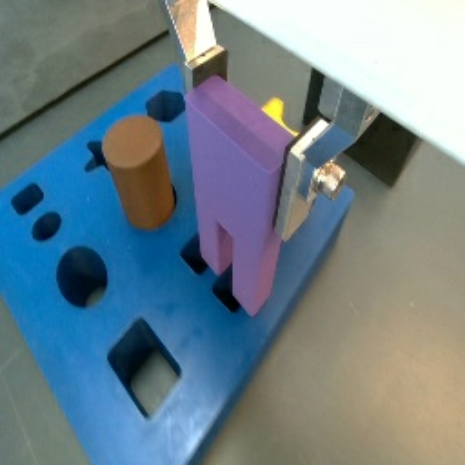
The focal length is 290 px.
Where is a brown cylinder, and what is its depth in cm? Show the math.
Pixel: (135, 153)
Opposite edges: (113, 177), (168, 167)
Span in pixels = √((168 - 113)² + (177 - 167)²) = 56 px
Actual span ≈ 3.8 cm
Depth = focal length × actual span / span in pixels = 290 × 3.8 / 56 = 19.7 cm
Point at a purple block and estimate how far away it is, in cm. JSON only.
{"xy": [237, 149], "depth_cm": 12.1}
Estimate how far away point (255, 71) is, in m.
0.404
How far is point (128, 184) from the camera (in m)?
0.191
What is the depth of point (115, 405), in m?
0.165
